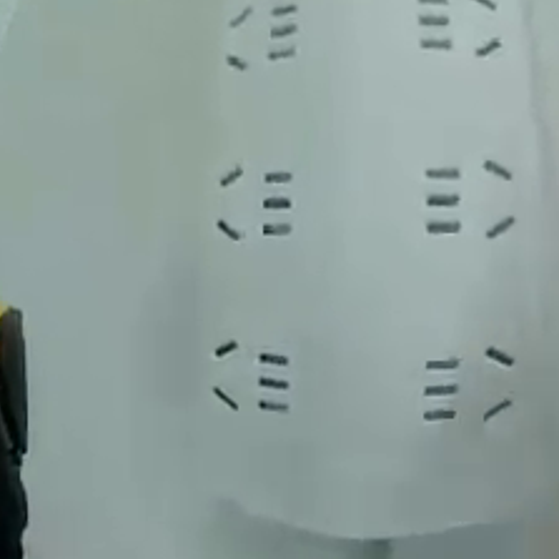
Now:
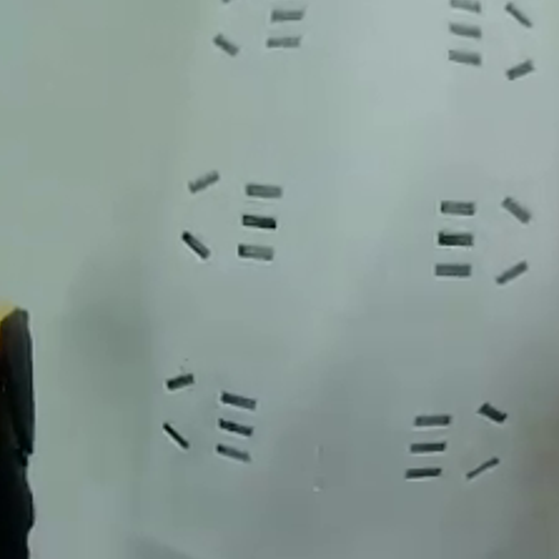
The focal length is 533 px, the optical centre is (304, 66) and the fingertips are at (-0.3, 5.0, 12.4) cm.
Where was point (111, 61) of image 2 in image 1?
[146, 91]
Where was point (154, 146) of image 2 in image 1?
[188, 158]
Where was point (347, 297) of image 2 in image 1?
[352, 256]
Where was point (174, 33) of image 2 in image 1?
[194, 61]
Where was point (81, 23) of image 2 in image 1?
[118, 62]
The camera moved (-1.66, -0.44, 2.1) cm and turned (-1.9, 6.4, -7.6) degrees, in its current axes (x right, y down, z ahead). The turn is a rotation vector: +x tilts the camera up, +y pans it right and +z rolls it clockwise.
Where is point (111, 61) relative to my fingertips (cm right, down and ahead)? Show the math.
Match in image 1: (146, 91)
Lens distortion: too large to triangulate
Depth by eye ≈ 14.3 cm
Right of the camera ≈ -5.4 cm
Down from the camera ≈ -0.2 cm
From the fingertips = (right, down, depth) − fingertips = (-5.4, -0.2, 14.3) − (-0.3, 5.0, 12.4) = (-5.1, -5.2, 1.9) cm
Between the fingers? no
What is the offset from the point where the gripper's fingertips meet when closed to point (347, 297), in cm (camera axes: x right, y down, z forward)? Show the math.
Match in image 1: (352, 256)
Lens distortion: large, but it mostly cancels out here
Corrected for the turn = (352, 256) rotated by (1.9, -6.4, 7.6) degrees = (268, 237)
Disparity in x = 268 − 347 = -79 px
Pixels from centre = 268 − 304 = -36 px
Depth = (focal length × move right − pixels from centre × move ahead) / disparity = (533 × (-1.66) − (-36) × 2.1) / (-79) = (-884.78 − (-75.6)) / (-79) = -809.18 / (-79) = 10.2 cm
Right of the camera ≈ 0.9 cm
Down from the camera ≈ 4.7 cm
From the fingertips = (right, down, depth) − fingertips = (0.9, 4.7, 10.2) − (-0.3, 5.0, 12.4) = (1.2, -0.3, -2.2) cm
Between the fingers? yes
